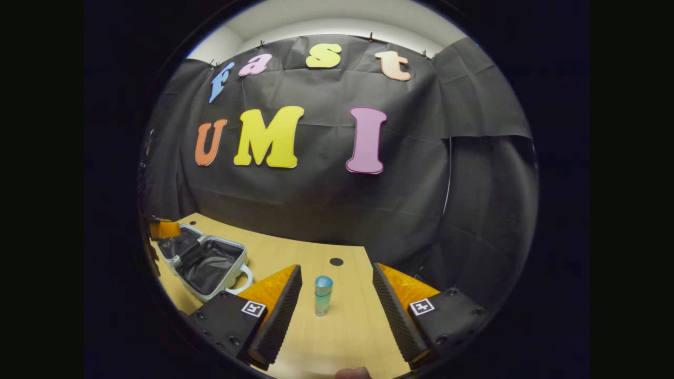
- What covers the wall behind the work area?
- The wall is covered by black fabric.
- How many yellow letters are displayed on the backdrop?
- There are two yellow letters on the backdrop.
- Depth check: which is nearer the camera, the table near (347,326) or pixel (368,78)?
- The table near (347,326).
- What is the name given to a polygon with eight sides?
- An octagon
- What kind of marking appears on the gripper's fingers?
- Each finger bears a black-and-white square marker.
- whats closer to the camera pixel (215,215) or pixel (348,318)
- Pixel (348,318).
